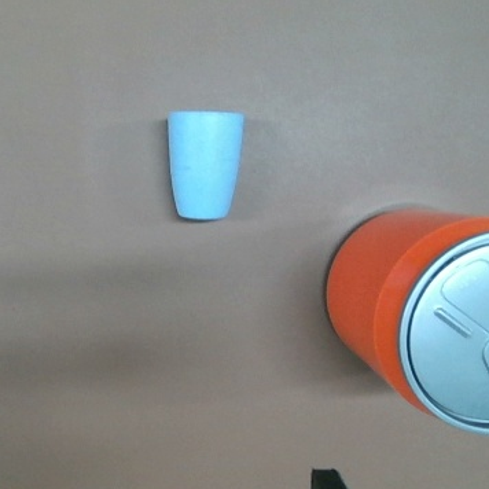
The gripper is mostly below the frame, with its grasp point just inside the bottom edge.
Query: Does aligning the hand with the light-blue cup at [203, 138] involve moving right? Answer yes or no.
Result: Yes
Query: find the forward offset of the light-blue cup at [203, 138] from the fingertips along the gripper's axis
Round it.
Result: Approximately 0.37 metres
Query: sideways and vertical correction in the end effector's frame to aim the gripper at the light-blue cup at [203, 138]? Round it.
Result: 0.03 metres to the right, 0.16 metres up
